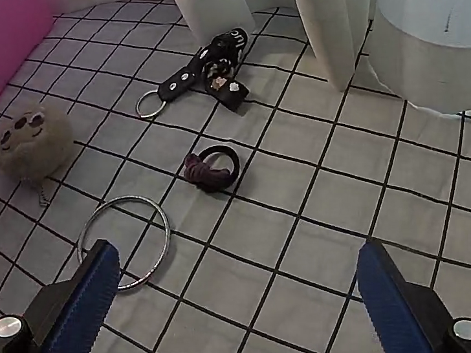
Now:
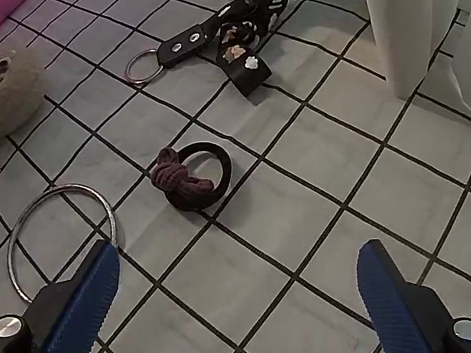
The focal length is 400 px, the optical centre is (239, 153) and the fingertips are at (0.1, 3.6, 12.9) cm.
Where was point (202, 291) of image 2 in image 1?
[238, 241]
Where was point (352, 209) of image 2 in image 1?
[325, 167]
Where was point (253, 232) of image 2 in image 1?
[263, 196]
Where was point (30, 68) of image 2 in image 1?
[62, 119]
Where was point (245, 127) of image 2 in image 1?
[239, 131]
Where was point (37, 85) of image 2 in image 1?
[69, 131]
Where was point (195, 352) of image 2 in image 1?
[244, 283]
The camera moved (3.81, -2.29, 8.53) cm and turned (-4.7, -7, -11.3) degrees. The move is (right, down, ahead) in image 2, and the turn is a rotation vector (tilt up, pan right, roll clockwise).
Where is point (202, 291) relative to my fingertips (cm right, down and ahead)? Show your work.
Same point in image 1: (238, 241)
Lens distortion: small
With the camera's turn undone = (238, 241) rotated by (4.7, 7, 11.3) degrees = (273, 211)
Disparity in y = 211 - 291 = -80 px
Pixels from centre = 211 - 153 = 58 px
Depth = (focal length * move down - pixels from centre * move ahead) / disparity = (400 * (-2.29) - 58 * 8.53) / (-80) = (-916 - 494.74) / (-80) = -1410.74 / (-80) = 17.6 cm
Right of the camera ≈ -1.7 cm
Down from the camera ≈ 6.4 cm
From the fingertips = (right, down, depth) - fingertips = (-1.7, 6.4, 17.6) - (0.1, 3.6, 12.9) = (-1.8, 2.8, 4.7) cm
If I closed now, would that point be between the fingertips? no
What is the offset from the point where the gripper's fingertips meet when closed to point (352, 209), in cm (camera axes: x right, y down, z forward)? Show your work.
Same point in image 1: (325, 167)
Lens distortion: small
With the camera's turn undone = (325, 167) rotated by (4.7, 7, 11.3) degrees = (376, 156)
Disparity in y = 156 - 209 = -53 px
Pixels from centre = 156 - 153 = 3 px
Depth = (focal length * move down - pixels from centre * move ahead) / disparity = (400 * (-2.29) - 3 * 8.53) / (-53) = (-916 - 25.59) / (-53) = -941.59 / (-53) = 17.8 cm
Right of the camera ≈ 5.2 cm
Down from the camera ≈ 2.6 cm
From the fingertips = (right, down, depth) - fingertips = (5.2, 2.6, 17.8) - (0.1, 3.6, 12.9) = (5.1, -1.0, 4.9) cm
If I closed now, would that point be between the fingertips? no
